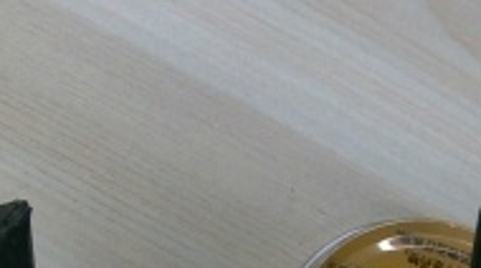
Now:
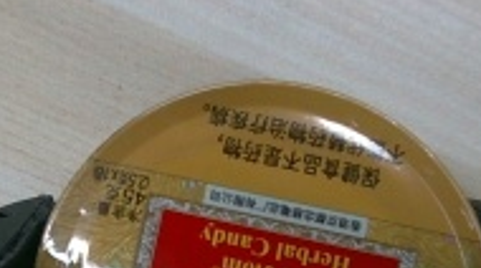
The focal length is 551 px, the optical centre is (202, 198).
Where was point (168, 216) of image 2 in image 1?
out of view
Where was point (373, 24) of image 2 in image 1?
out of view
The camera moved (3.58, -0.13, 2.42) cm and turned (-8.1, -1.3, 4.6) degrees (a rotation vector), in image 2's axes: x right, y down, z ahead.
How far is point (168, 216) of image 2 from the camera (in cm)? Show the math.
Same point in image 1: out of view, so can't triangulate
Estimated depth ≈ 6.7 cm
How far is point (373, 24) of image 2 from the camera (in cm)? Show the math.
Same point in image 1: out of view, so can't triangulate
Estimated depth ≈ 10.9 cm
